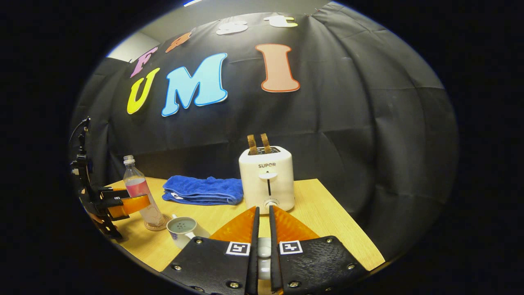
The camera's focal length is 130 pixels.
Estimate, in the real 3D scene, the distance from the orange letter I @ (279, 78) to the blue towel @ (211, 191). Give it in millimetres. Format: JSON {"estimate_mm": 545}
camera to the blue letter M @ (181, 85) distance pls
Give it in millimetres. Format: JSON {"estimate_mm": 452}
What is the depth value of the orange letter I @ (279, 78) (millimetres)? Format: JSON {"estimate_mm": 463}
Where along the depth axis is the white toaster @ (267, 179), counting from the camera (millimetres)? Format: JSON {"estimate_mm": 265}
